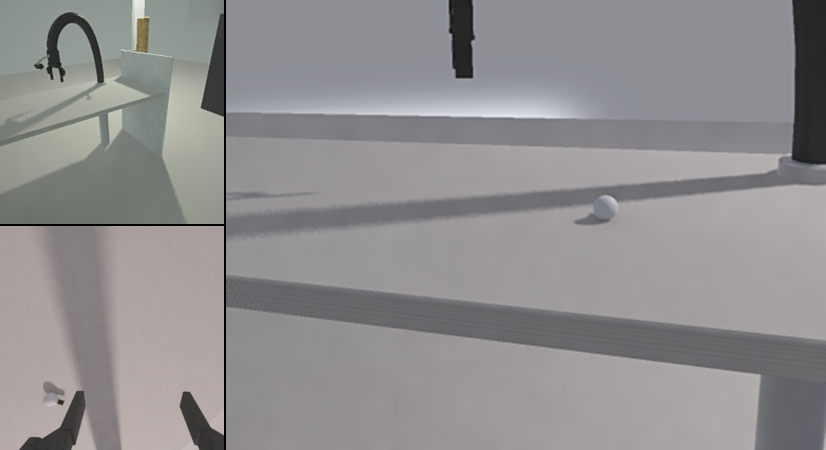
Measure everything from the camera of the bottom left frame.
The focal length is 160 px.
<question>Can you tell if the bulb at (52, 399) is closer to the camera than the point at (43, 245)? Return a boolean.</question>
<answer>false</answer>
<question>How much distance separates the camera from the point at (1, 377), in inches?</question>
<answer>12.2 in</answer>
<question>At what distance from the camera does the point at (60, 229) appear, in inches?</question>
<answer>8.1 in</answer>
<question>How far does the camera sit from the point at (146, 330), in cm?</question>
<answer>25.8 cm</answer>
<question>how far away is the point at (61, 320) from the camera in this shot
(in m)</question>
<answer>0.257 m</answer>
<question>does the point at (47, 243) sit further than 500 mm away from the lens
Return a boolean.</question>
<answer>false</answer>
